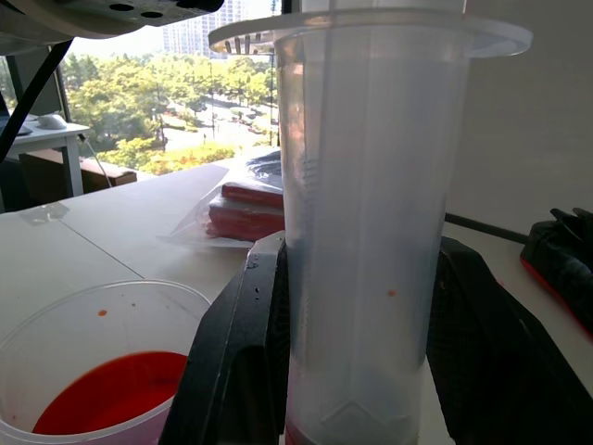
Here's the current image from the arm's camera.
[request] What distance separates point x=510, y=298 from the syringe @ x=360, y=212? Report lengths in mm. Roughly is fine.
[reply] 31 mm or so.
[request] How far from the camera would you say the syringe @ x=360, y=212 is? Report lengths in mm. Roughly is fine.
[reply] Looks like 67 mm.
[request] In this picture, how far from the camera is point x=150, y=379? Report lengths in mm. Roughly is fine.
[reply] It's 221 mm away.
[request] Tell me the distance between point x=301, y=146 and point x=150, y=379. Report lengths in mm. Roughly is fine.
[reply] ~206 mm
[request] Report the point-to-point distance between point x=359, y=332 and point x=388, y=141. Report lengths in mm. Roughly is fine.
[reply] ~38 mm
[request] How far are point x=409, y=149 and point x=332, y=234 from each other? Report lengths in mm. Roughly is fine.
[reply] Looks like 21 mm.
